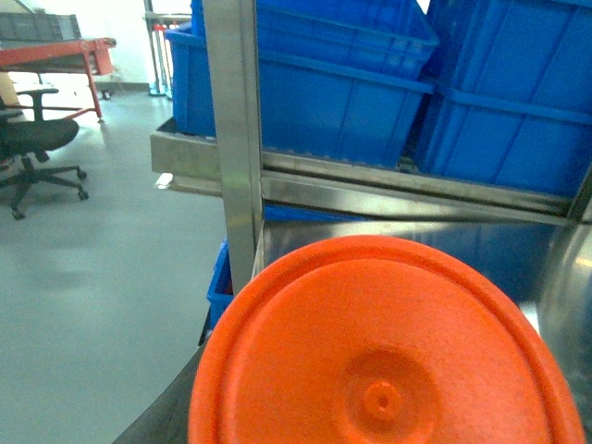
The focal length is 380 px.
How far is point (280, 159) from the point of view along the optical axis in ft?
2.13

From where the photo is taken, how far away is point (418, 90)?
0.66 metres

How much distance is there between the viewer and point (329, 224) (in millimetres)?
637

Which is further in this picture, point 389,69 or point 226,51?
point 389,69

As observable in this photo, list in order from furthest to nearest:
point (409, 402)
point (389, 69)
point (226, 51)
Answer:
point (389, 69) > point (226, 51) > point (409, 402)

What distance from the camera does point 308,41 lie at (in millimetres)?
627

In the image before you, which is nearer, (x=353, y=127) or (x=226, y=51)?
(x=226, y=51)

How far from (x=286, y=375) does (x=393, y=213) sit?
0.60 metres

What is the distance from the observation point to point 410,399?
7.7cm

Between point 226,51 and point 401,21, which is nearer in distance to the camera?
point 226,51

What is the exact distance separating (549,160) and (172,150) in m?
0.68

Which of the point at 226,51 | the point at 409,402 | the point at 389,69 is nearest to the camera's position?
the point at 409,402

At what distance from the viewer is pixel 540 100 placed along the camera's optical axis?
62.4cm

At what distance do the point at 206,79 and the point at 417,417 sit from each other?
0.66 meters

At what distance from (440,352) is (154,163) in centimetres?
65.1

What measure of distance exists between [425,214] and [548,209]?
9.66 inches

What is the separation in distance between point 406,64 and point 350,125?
0.469ft

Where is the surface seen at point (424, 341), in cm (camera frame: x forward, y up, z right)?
(8.0, -2.4, 2.6)

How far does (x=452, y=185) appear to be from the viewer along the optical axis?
66.9 centimetres

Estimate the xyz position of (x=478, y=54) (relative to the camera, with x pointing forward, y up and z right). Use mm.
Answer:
(590, 285, 284)

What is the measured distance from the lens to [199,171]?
2.137ft

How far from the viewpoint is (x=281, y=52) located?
2.085 ft

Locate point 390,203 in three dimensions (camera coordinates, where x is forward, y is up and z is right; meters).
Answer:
(0.645, 0.048, 0.154)
